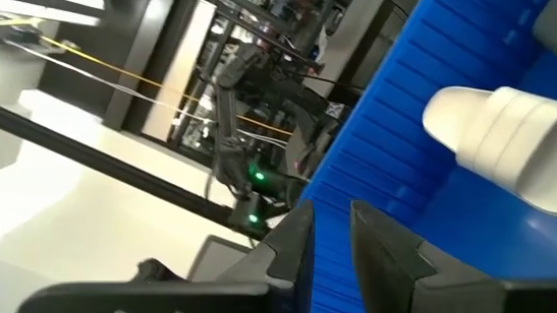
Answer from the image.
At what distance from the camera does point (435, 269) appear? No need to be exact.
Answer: 6cm.
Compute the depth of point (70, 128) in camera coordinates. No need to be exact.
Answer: 336cm.
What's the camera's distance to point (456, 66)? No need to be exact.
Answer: 47cm.
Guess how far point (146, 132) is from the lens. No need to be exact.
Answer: 353cm.
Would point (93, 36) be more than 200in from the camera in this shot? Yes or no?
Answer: No.
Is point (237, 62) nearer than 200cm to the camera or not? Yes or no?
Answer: Yes.
